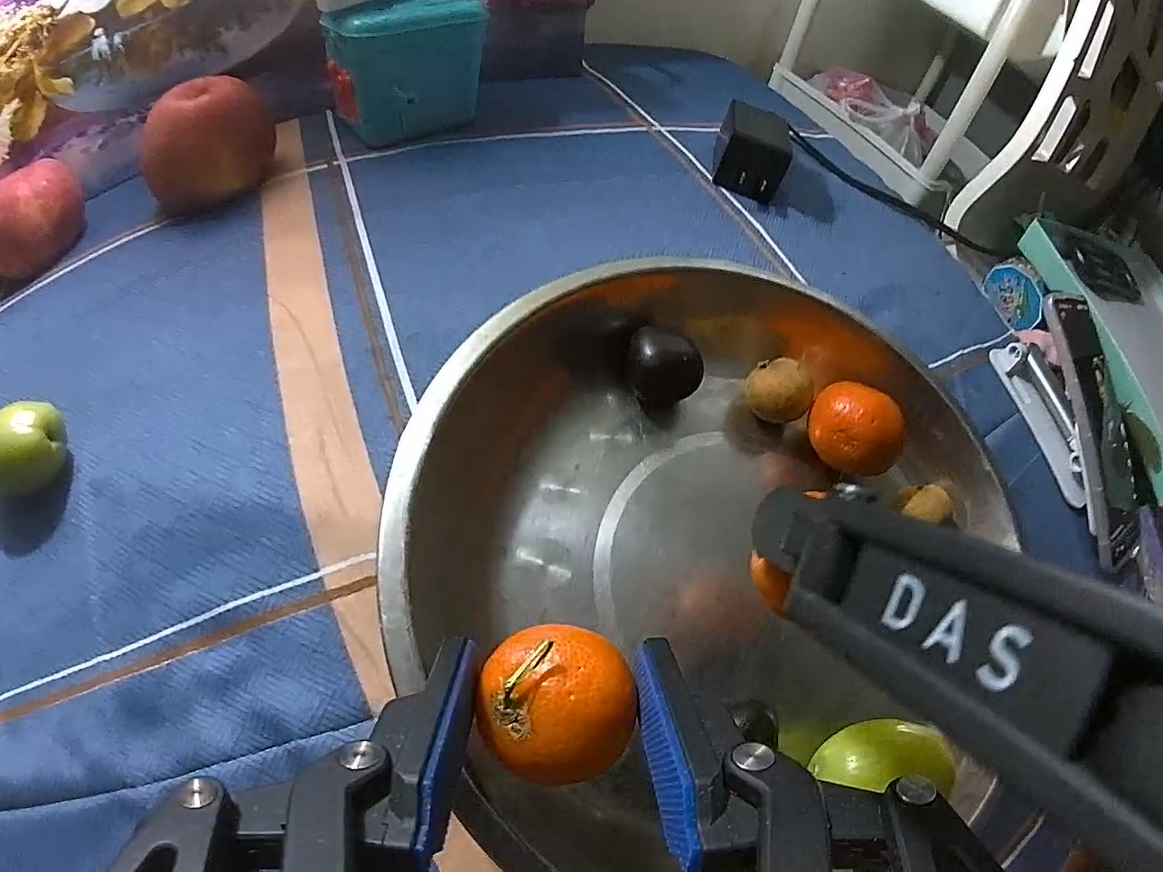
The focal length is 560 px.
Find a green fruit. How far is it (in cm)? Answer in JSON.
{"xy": [867, 754], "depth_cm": 12.5}
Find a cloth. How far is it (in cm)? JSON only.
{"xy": [155, 600], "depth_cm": 14.4}
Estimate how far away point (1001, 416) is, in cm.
23.1
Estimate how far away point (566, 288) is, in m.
0.172
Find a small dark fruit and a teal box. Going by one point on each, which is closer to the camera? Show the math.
Small dark fruit: at (662, 363), depth ≈ 18.1 cm
Teal box: at (406, 53), depth ≈ 20.4 cm
Compare the depths: 18.1 < 20.4
Closer: small dark fruit
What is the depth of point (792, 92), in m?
0.401
